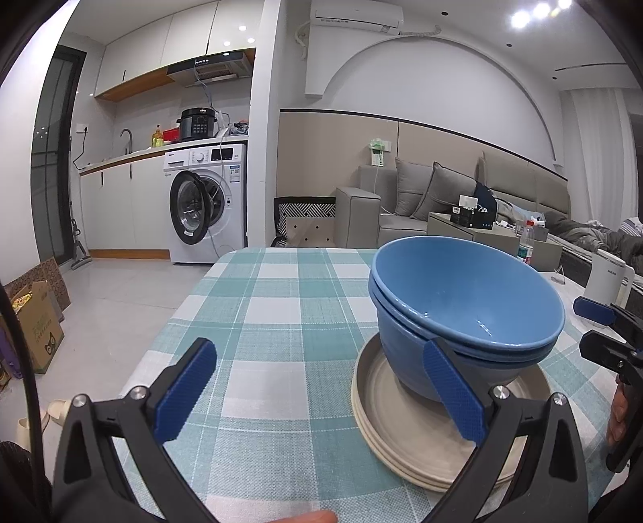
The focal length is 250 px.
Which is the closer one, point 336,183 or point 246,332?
point 246,332

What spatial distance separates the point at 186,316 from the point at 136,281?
149.4 centimetres

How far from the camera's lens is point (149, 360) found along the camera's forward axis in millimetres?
214

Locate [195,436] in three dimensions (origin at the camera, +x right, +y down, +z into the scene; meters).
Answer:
(-0.100, 0.136, 0.145)

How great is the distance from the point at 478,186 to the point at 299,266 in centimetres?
173.0

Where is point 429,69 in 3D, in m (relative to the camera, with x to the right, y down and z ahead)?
(1.063, -1.928, 1.642)

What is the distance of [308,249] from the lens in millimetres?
619

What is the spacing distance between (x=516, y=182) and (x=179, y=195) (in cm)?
309.6

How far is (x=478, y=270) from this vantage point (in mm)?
221

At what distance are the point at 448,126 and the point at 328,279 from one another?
2.299 meters

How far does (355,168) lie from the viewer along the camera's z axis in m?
1.981

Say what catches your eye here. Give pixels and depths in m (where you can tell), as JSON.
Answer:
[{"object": "sofa", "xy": [398, 225], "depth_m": 1.496}, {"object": "table", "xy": [273, 306], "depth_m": 0.355}, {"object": "white kettle", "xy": [607, 278]}, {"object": "washing machine", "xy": [209, 201], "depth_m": 1.290}]

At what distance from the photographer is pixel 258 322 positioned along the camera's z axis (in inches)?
12.31

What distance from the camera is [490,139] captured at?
6.118ft

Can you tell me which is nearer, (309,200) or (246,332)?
(246,332)

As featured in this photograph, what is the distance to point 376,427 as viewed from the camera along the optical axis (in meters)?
0.151

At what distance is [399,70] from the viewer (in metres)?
1.666
